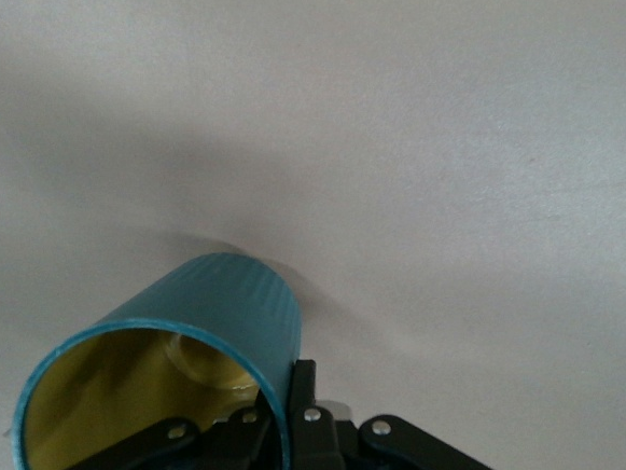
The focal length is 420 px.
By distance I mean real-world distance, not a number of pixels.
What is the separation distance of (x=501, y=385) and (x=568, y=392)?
0.038 metres

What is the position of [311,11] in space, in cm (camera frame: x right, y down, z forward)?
(-0.1, -10.9, 20.1)

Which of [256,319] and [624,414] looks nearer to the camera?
[256,319]

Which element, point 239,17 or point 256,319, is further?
point 239,17

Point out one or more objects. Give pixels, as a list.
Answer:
- cup (203, 347)

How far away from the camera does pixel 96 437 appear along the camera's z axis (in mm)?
156

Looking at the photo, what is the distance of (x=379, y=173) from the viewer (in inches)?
8.43

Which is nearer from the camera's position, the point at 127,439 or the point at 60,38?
the point at 127,439

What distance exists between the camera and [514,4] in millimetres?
198

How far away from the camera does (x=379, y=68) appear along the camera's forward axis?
0.204m

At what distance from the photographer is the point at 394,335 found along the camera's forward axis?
0.756ft

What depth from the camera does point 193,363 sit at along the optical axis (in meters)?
0.212

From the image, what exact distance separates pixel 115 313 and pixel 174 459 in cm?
4.8

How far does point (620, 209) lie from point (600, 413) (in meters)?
0.115

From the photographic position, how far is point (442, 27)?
199 millimetres

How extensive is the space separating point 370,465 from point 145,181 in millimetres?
177

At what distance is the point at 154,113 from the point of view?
8.45 inches

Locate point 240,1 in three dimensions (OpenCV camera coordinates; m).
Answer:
(-0.035, -0.114, 0.202)
